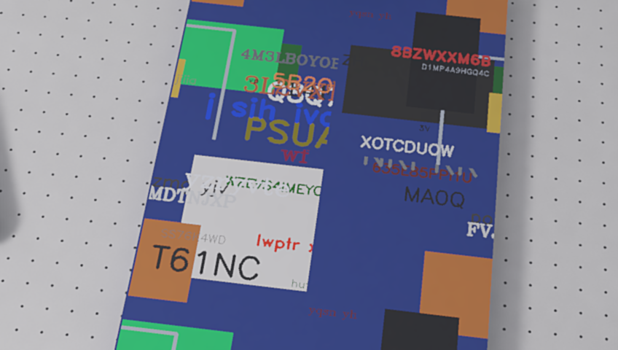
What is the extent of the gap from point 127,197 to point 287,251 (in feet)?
0.233

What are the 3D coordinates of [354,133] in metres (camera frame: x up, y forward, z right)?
(0.017, 0.496, 0.018)

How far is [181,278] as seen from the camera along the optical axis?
46.4 cm

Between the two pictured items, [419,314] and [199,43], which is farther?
[199,43]

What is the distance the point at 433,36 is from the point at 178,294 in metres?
0.156

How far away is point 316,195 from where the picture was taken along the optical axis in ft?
1.582

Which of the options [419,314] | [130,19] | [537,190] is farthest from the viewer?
[130,19]

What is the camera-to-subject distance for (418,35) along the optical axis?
0.520 m

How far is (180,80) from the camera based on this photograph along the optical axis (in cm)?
50.8

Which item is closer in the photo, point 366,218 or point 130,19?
point 366,218

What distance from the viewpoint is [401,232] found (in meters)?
0.475

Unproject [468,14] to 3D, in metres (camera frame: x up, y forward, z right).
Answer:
(0.068, 0.525, 0.068)

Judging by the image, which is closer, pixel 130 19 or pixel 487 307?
pixel 487 307

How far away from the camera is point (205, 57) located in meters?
0.514

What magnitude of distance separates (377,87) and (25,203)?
15.0 centimetres

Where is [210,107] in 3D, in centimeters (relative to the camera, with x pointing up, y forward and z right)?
(2.7, 50.2, -4.0)

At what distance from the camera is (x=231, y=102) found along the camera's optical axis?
0.503 m

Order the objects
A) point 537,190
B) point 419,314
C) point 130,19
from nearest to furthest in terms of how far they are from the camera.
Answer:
point 419,314 < point 537,190 < point 130,19

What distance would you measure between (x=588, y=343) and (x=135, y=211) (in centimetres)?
18.3

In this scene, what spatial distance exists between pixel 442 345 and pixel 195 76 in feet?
0.499

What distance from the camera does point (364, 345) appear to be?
1.482ft

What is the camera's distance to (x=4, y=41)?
0.529 metres
